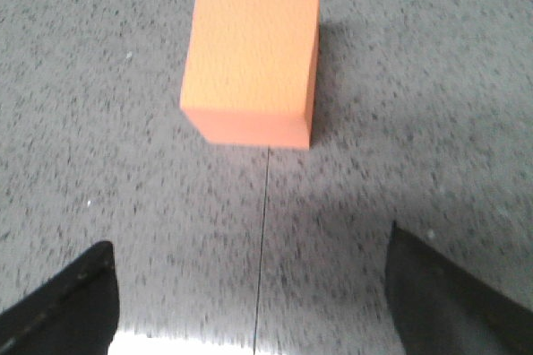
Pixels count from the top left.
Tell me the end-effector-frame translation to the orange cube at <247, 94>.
2 millimetres left / 22 millimetres up / 100 millimetres forward
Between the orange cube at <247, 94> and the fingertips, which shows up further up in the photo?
the orange cube at <247, 94>
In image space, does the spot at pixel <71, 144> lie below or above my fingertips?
above
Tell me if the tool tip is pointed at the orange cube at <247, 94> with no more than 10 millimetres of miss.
nope
